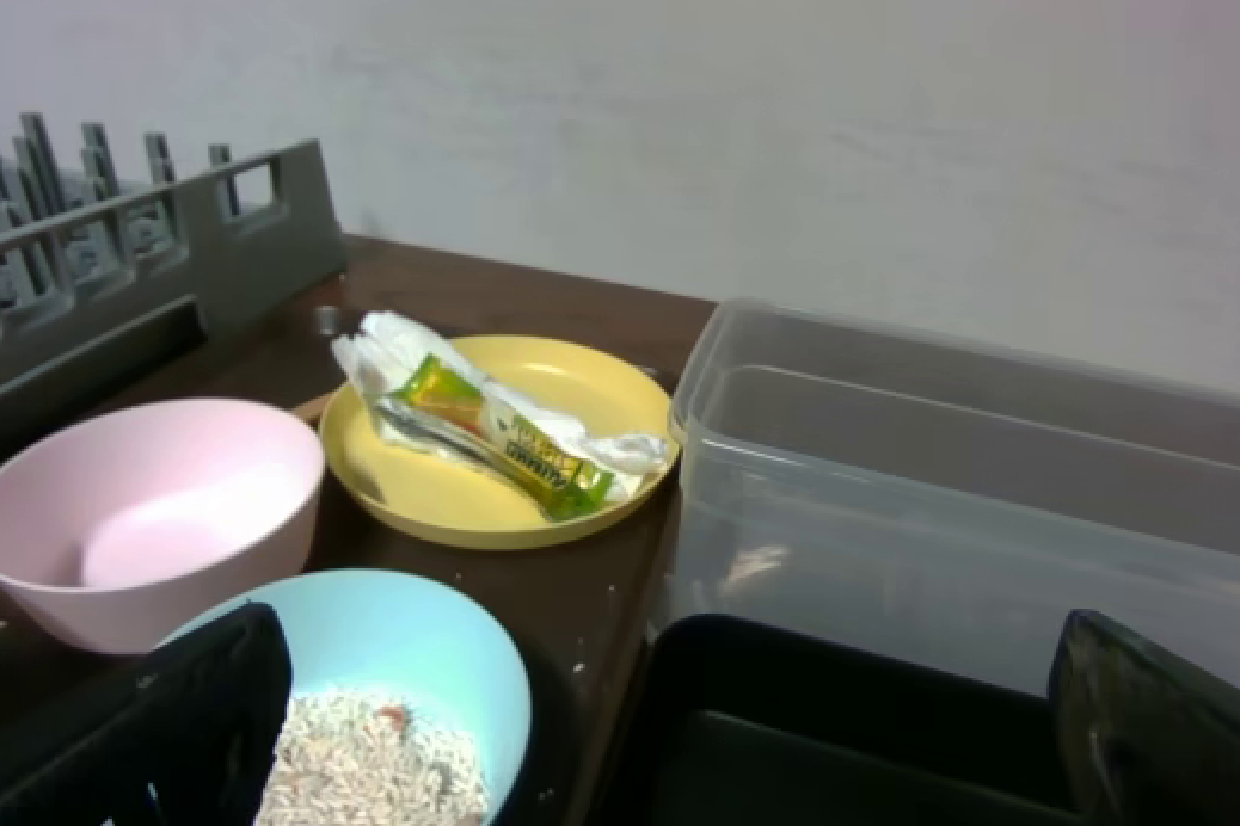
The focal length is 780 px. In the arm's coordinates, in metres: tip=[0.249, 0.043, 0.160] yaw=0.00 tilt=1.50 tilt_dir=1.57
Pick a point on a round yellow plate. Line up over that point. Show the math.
Round yellow plate: pixel (431, 495)
Going straight down, the gripper lands: below the picture
Gap right in the picture ≈ -0.105 m
Gap up in the picture ≈ 0.243 m
Picture right, in the arm's axes = (cos(yaw), sin(yaw)) = (cos(0.00), sin(0.00)) = (1.000, 0.000)
Picture up, in the arm's axes = (-sin(yaw), cos(yaw)) = (0.000, 1.000)
Move = gap right × picture right + gap up × picture up = -0.105 × (1.000, 0.000) + 0.243 × (0.000, 1.000) = (-0.105, 0.243) m
Goal = tip + move = (0.249, 0.043) + (-0.105, 0.243) = (0.144, 0.286) m
Distance to move = √((-0.105)² + 0.243²) = 0.265 m
Lined up before the move (within 0.02 m)? 0.265 ≥ 0.02, so no
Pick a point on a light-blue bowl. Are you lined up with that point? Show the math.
Light-blue bowl: pixel (388, 631)
Going straight down, the gripper lands: below the picture
Gap right in the picture ≈ -0.088 m
Gap up in the picture ≈ 0.130 m
Picture right, in the arm's axes = (cos(yaw), sin(yaw)) = (cos(0.00), sin(0.00)) = (1.000, 0.000)
Picture up, in the arm's axes = (-sin(yaw), cos(yaw)) = (0.000, 1.000)
Move = gap right × picture right + gap up × picture up = -0.088 × (1.000, 0.000) + 0.130 × (0.000, 1.000) = (-0.088, 0.130) m
Goal = tip + move = (0.249, 0.043) + (-0.088, 0.130) = (0.161, 0.173) m
Distance to move = √((-0.088)² + 0.130²) = 0.157 m
Lined up (within 0.02 m)? 0.157 ≥ 0.02, so no
